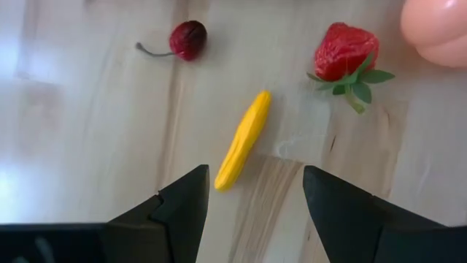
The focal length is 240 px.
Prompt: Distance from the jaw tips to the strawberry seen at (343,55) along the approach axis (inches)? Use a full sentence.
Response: Depth-wise, along the approach, the strawberry seen at (343,55) lies in front of the fingers by 1.1 inches.

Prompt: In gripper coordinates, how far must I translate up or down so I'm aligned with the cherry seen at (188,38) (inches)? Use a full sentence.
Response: The TCP, moving up or down in gripper coordinates to center on the cherry seen at (188,38), needs to go 2.4 inches up.

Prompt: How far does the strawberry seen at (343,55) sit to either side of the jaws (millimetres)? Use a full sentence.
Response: The left/right displacement of the strawberry seen at (343,55) relative to the tool tip is 44 millimetres to the right.

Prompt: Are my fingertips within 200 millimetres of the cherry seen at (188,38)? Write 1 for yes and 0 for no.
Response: 1

